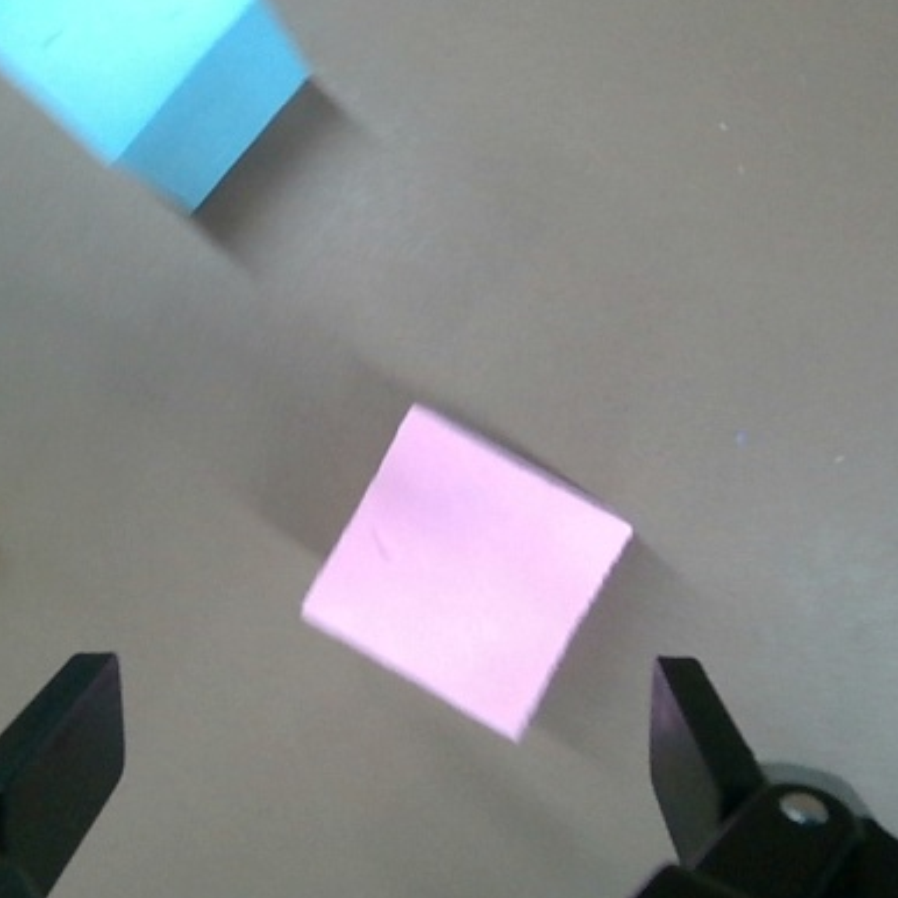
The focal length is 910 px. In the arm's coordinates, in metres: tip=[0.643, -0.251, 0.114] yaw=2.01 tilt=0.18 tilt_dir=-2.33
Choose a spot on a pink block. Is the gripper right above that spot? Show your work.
Pink block: at (464, 575)
Where the gripper would land: (417, 637)
Gap right in the image ≈ 0.011 m
Gap up in the image ≈ 0.015 m
Image right, in the arm's axes = (cos(yaw), sin(yaw)) = (cos(2.01), sin(2.01)) = (-0.425, 0.905)
Image up, in the arm's axes = (-sin(yaw), cos(yaw)) = (-0.905, -0.425)
Move = gap right × image right + gap up × image up = 0.011 × (-0.425, 0.905) + 0.015 × (-0.905, -0.425) = (-0.018, 0.004) m
New position = tip + move = (0.643, -0.251) + (-0.018, 0.004) = (0.625, -0.247) m
Distance to move = √((-0.018)² + 0.004²) = 0.018 m
Lined up (within 0.02 m)? 0.018 < 0.02, so yes
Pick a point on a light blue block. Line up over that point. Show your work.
Light blue block: at (117, 17)
Where the gripper would land: (417, 637)
Gap right in the image ≈ -0.079 m
Gap up in the image ≈ 0.162 m
Image right, in the arm's axes = (cos(yaw), sin(yaw)) = (cos(2.01), sin(2.01)) = (-0.425, 0.905)
Image up, in the arm's axes = (-sin(yaw), cos(yaw)) = (-0.905, -0.425)
Move = gap right × image right + gap up × image up = -0.079 × (-0.425, 0.905) + 0.162 × (-0.905, -0.425) = (-0.113, -0.140) m
New position = tip + move = (0.643, -0.251) + (-0.113, -0.140) = (0.530, -0.391) m
Distance to move = √((-0.113)² + (-0.140)²) = 0.180 m
Lined up before the move (within 0.02 m)? 0.180 ≥ 0.02, so no
